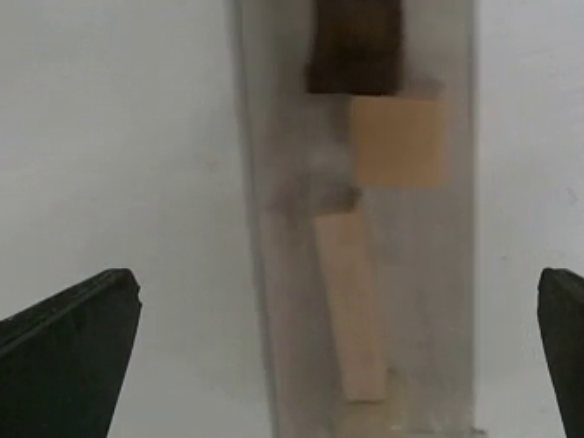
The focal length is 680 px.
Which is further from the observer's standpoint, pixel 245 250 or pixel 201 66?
pixel 245 250

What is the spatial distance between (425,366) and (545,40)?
13.5cm

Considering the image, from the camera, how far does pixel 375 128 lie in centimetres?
21.8

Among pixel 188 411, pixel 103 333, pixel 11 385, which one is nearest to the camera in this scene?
pixel 11 385

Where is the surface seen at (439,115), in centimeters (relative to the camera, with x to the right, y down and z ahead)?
(4.7, -3.3, 21.0)

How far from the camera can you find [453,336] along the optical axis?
0.874ft

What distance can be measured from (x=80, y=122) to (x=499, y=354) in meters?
0.189

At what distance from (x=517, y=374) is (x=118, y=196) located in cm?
17.5

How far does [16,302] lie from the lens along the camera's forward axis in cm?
30.9

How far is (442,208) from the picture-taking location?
0.250 meters

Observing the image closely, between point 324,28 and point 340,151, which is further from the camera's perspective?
point 340,151

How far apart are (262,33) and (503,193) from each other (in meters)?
0.105

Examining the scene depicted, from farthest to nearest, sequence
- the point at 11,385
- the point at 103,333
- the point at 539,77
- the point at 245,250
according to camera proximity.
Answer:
the point at 245,250 > the point at 539,77 > the point at 103,333 > the point at 11,385

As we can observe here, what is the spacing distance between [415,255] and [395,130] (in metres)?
0.062

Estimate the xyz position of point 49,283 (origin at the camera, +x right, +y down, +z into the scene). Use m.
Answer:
(-0.103, 0.027, 0.302)

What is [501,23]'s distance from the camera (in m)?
0.223

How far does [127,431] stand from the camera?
1.052 ft

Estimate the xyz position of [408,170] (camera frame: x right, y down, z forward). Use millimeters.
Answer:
(38, -16, 219)

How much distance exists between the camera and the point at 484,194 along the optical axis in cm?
24.4

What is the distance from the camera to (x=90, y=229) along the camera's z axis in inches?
11.34

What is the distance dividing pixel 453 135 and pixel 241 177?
8.2 cm

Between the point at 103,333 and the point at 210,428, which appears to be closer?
the point at 103,333

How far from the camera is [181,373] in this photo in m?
0.302
